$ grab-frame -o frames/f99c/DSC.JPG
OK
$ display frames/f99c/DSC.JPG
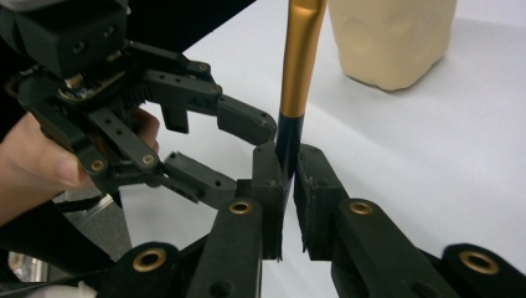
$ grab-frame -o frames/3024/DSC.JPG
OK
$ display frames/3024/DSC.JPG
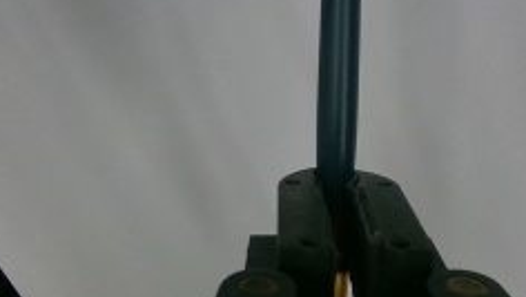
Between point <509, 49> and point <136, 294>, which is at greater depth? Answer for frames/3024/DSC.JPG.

point <136, 294>

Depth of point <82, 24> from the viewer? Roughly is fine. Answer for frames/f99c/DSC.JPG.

14 cm

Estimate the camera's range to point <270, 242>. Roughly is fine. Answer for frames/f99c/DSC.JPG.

8 cm

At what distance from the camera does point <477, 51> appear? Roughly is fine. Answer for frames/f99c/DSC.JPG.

25 cm

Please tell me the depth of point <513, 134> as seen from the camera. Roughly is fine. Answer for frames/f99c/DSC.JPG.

20 cm

